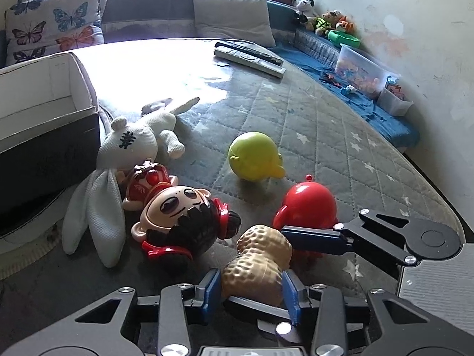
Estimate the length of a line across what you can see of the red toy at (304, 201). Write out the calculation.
Actual span: about 4.6 cm
Opposite edges: (282, 202), (335, 201)
Span in pixels = sqrt((335 - 282)^2 + (202 - 201)^2) = 53 px
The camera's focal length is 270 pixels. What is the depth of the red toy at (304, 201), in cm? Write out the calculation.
Depth = focal length * actual span / span in pixels = 270 * 4.6 / 53 = 23.4 cm
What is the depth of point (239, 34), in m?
1.601
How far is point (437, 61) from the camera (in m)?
1.290
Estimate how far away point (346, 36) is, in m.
1.672
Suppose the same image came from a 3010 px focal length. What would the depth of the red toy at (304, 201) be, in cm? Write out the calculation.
Depth = focal length * actual span / span in pixels = 3010 * 4.6 / 53 = 261.2 cm
